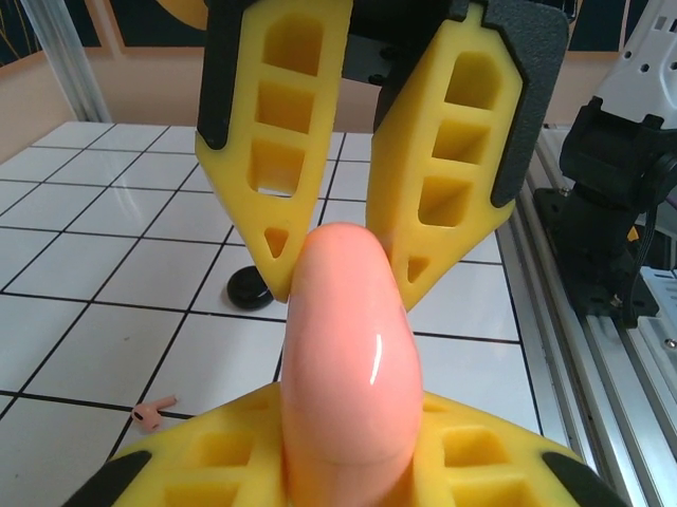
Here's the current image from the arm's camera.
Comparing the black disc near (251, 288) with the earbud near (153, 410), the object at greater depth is the black disc.
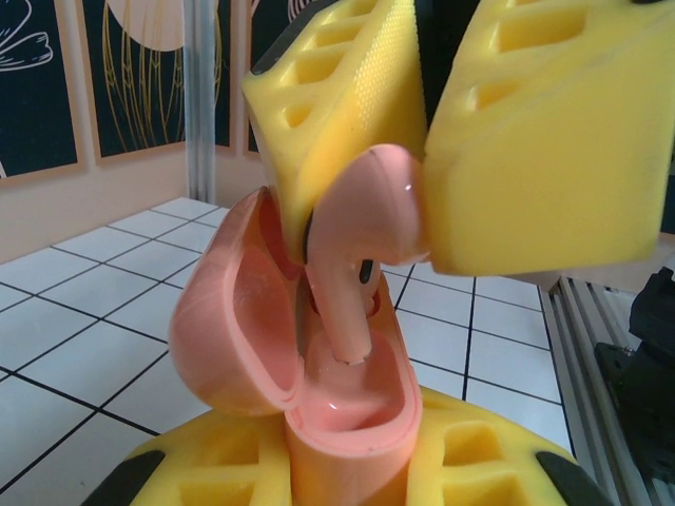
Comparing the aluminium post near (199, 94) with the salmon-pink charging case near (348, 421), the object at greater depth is the aluminium post.
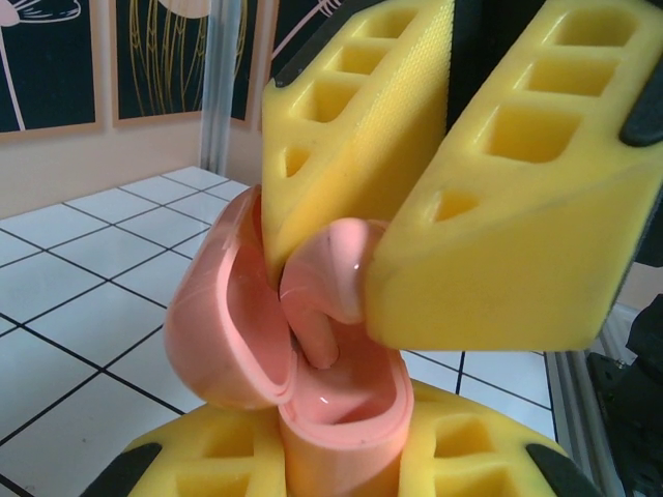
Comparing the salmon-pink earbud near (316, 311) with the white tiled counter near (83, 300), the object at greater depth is the white tiled counter.
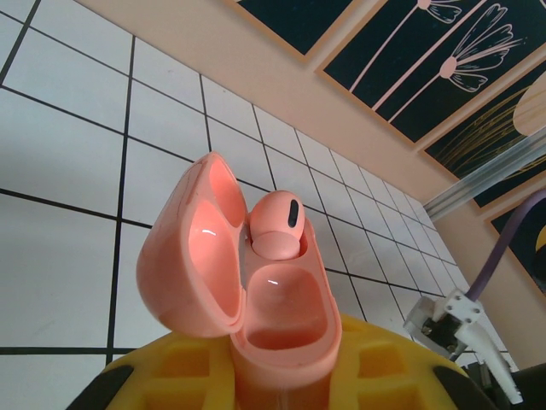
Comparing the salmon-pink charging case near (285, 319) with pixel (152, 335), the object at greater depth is pixel (152, 335).
